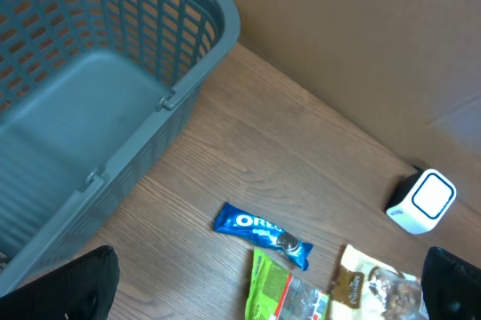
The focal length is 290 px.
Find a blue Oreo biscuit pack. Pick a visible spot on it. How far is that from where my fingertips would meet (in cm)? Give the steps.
Where the fingertips would meet: pixel (264, 263), depth ~ 9.5 cm
Blue Oreo biscuit pack: pixel (236, 222), depth ~ 51.9 cm
Ahead = object depth - fingertip depth = 51.9 - 9.5 = 42.4 cm
Right of the fingertips ~ -5.5 cm
Down from the fingertips ~ 7.6 cm
Total distance = sqrt(ahead**2 + right**2 + down**2) = sqrt(42.4**2 + (-5.5)**2 + 7.6**2) = 43.4 cm
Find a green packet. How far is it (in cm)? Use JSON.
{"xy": [284, 299], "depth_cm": 49.8}
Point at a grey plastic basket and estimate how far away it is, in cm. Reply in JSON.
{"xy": [98, 65], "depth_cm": 53.7}
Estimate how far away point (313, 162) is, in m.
0.643
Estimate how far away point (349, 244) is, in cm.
60.6
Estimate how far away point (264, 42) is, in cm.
67.3
